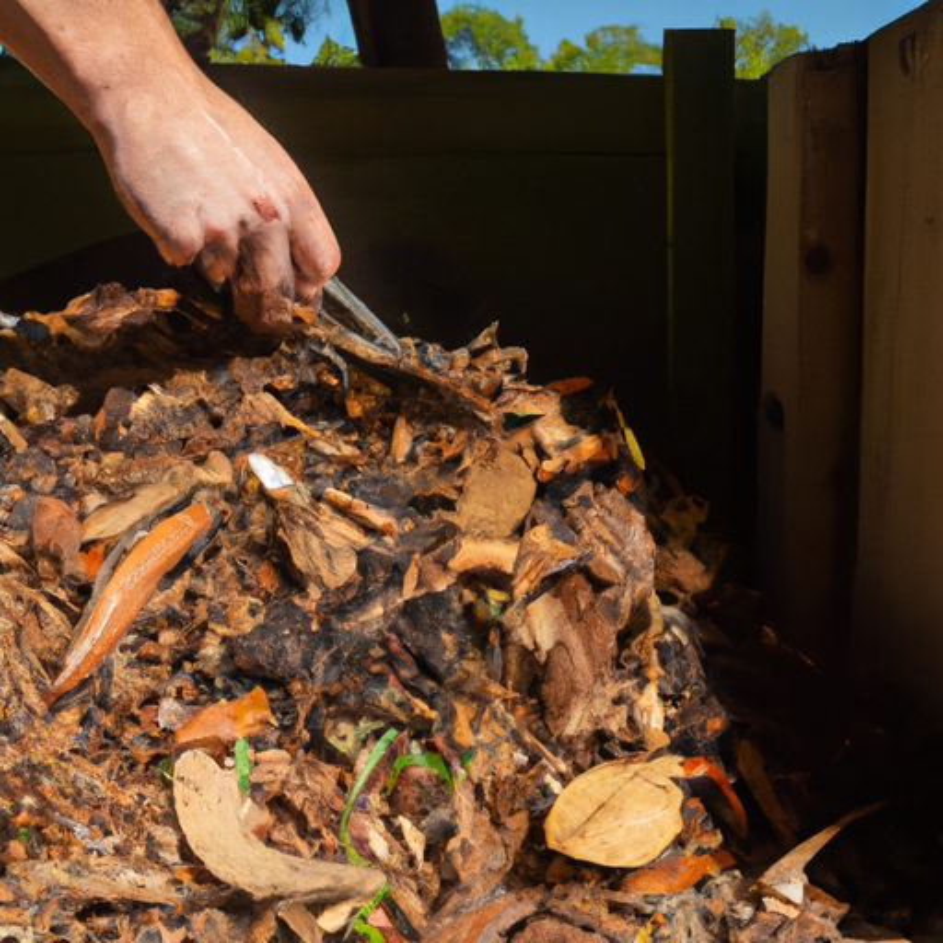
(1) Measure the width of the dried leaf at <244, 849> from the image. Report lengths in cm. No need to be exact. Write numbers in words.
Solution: four centimetres
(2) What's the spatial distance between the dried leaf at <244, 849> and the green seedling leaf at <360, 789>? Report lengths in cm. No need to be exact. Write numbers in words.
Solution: eight centimetres
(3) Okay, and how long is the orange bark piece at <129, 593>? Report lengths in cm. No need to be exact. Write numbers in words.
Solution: fifteen centimetres
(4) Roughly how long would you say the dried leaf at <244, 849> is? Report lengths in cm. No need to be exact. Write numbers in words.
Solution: twelve centimetres
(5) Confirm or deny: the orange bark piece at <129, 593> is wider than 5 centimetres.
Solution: nope
